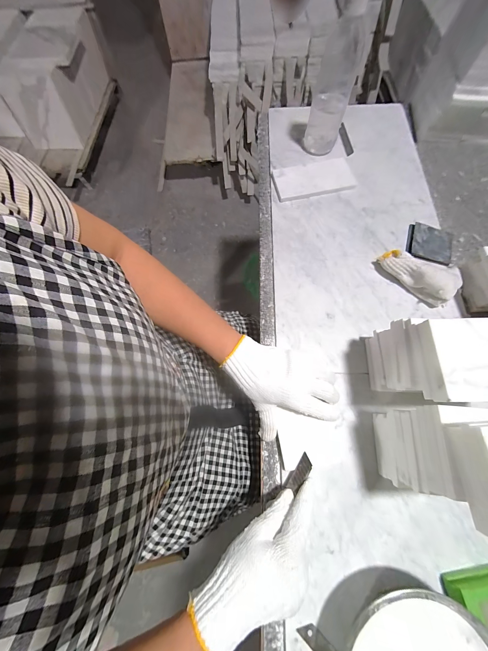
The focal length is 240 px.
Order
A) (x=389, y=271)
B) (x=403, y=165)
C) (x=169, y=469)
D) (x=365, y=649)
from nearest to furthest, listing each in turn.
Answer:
(x=169, y=469)
(x=365, y=649)
(x=389, y=271)
(x=403, y=165)

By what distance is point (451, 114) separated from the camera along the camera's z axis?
482mm

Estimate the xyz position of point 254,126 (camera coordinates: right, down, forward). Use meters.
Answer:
(0.059, -1.122, 1.331)

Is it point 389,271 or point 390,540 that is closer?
point 390,540

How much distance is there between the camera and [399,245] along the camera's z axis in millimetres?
427

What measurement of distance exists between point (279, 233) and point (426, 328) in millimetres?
298

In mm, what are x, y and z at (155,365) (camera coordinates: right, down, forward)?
(-69, 31, 183)

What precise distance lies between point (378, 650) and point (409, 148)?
797 millimetres

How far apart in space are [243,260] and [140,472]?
1255 mm

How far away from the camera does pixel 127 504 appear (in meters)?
0.132

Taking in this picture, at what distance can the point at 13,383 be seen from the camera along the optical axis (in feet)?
0.342

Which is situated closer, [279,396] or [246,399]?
[279,396]

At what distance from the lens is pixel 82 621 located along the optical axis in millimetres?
107

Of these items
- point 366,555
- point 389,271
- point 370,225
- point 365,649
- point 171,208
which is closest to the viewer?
point 365,649

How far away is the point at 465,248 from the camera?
442mm

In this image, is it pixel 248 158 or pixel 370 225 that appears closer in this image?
pixel 370 225

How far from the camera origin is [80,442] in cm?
11.3

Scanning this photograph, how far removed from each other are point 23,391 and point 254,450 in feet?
1.260

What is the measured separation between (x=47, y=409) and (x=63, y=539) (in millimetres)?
57

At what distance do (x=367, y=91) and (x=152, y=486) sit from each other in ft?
6.352

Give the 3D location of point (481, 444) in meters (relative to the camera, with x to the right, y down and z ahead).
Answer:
(0.189, 0.095, 0.187)

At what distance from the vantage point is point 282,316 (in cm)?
39.0

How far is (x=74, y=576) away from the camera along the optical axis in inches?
4.10
